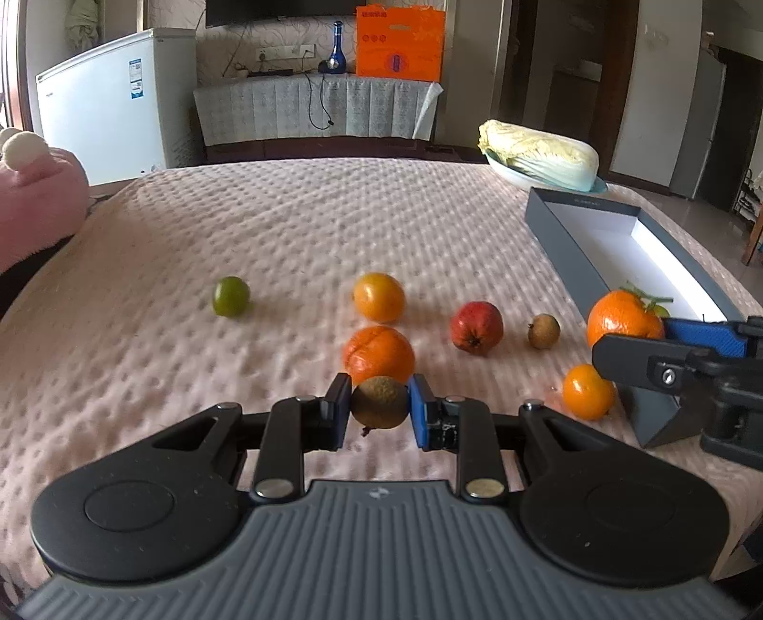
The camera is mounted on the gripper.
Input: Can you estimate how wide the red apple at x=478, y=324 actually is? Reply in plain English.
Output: To grasp the red apple at x=478, y=324, the gripper must open about 3.4 cm.
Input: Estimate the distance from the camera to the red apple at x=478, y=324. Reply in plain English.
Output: The camera sees the red apple at x=478, y=324 at a depth of 21.2 cm.
